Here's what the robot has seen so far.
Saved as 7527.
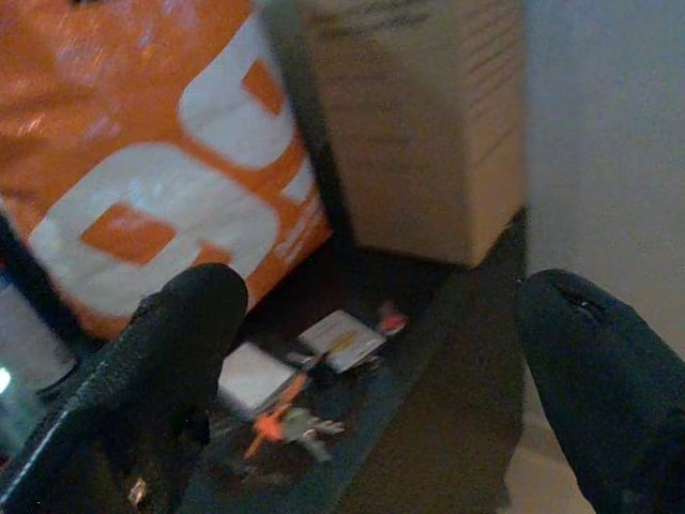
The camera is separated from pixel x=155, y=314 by 7.3 cm.
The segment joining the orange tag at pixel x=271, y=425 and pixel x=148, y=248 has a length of 19.7 cm.
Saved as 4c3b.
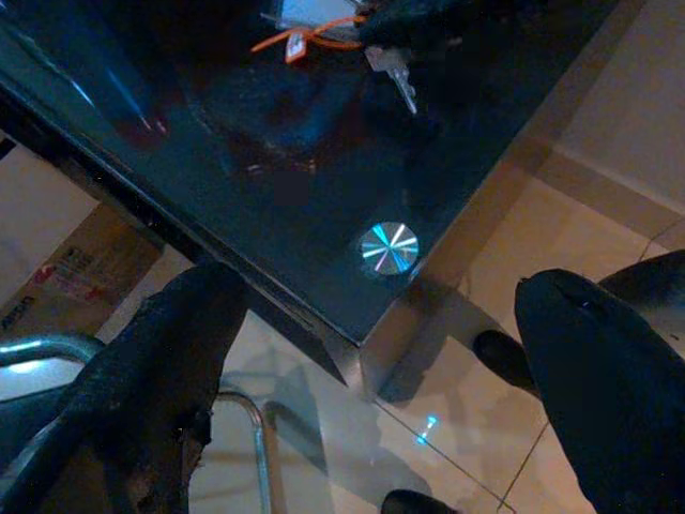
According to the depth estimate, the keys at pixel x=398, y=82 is 25.2 cm from the camera.
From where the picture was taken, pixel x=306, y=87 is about 26.0 cm away.
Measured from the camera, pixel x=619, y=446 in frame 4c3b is 6.5 cm away.
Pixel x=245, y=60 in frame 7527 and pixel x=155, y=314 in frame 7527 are 42.6 cm apart.
